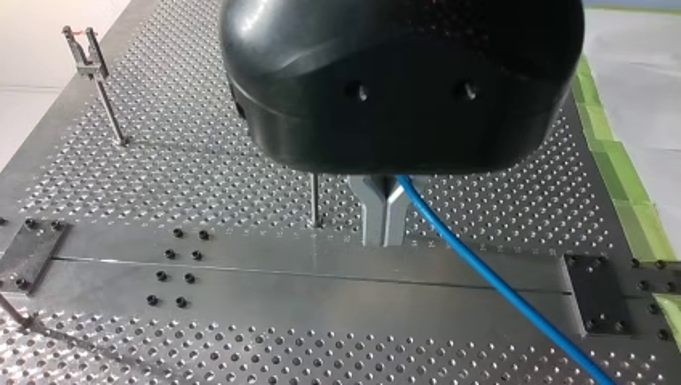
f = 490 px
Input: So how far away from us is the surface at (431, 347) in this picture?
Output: 488 mm.
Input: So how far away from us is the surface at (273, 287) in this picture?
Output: 531 mm.
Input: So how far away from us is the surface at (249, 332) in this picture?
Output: 495 mm.
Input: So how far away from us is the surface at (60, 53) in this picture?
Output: 840 mm.
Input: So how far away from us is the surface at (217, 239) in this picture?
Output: 572 mm.
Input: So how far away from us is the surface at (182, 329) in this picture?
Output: 495 mm.
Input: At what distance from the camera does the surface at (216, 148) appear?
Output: 677 mm.
